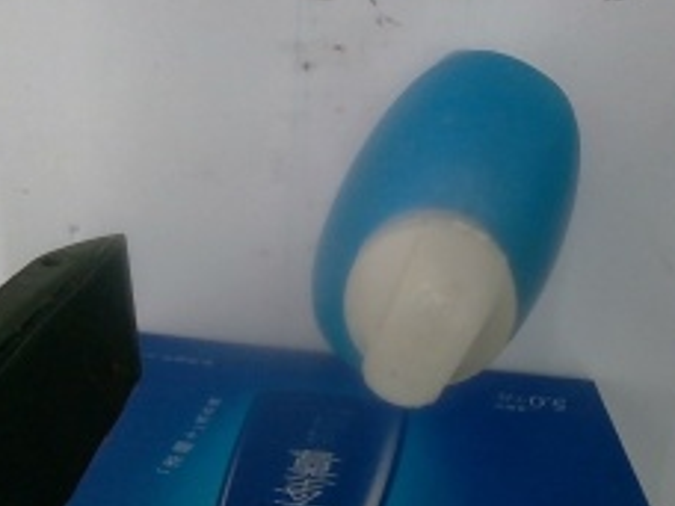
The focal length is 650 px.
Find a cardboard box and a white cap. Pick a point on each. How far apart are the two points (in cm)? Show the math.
Cardboard box: pixel (262, 474), depth ~ 23.0 cm
White cap: pixel (427, 297), depth ~ 11.2 cm
Difference across the image ~ 9.0 cm
Depth difference = 23.0 - 11.2 = 11.8 cm
Straight-line distance = sqrt(difference across the image**2 + depth difference**2) = sqrt(9.0**2 + 11.8**2) = 14.8 cm
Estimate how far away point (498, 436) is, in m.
0.262
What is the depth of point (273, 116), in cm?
30.4
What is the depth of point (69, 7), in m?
0.302
